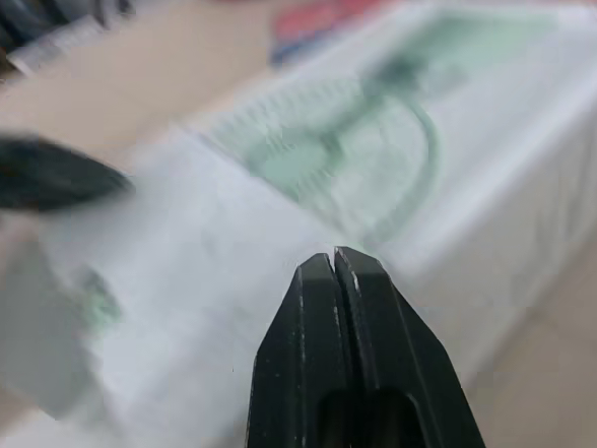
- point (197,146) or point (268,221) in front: Point (268,221).
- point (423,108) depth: 16.1 cm.
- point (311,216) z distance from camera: 12.9 cm.
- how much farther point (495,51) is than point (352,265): 9.4 cm.
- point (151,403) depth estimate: 9.5 cm.
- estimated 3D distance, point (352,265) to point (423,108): 10.6 cm.
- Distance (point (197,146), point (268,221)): 6.1 cm.
